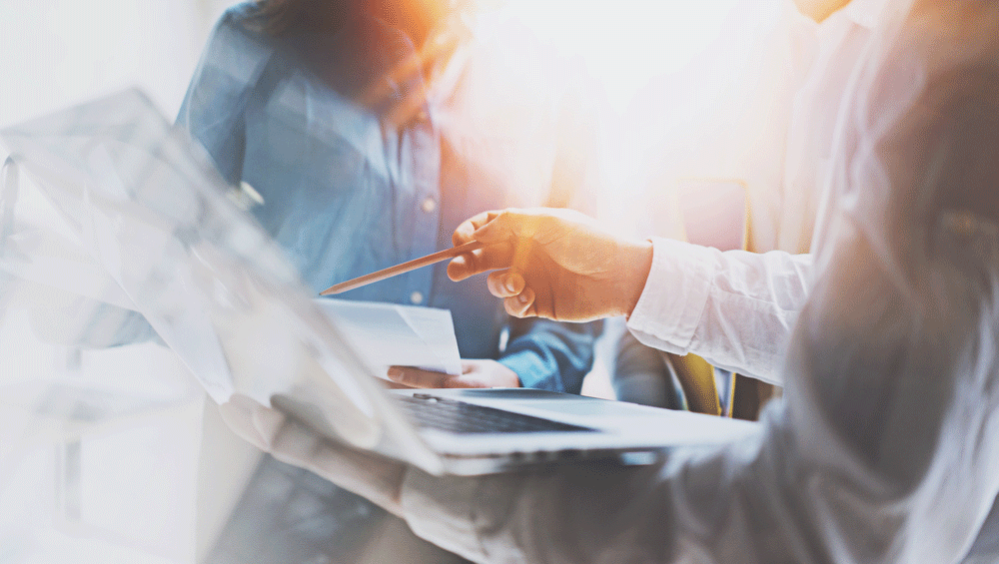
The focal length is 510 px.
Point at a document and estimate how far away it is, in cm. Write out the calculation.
Position in the image: (397, 334)
Edge pixels: (317, 300), (458, 352)
Span in the image = sqrt((458 - 317)^2 + (352 - 300)^2) = 150 px
Actual span ≈ 16.9 cm
Distance from the camera = focal length * actual span / span in the image = 510 * 16.9 / 150 = 57.5 cm
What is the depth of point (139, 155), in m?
0.305
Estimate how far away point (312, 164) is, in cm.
77.8
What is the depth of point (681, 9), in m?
0.749
